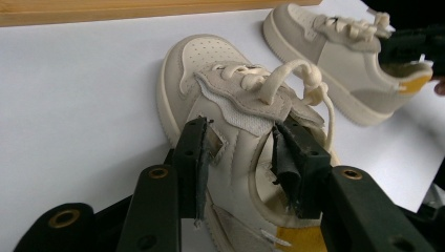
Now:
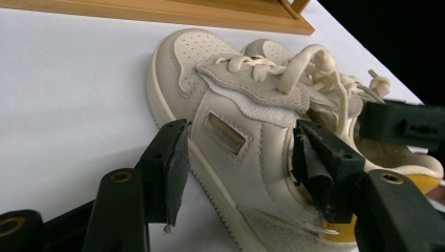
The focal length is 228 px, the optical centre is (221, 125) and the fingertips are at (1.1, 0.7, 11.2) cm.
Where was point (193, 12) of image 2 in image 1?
[212, 0]
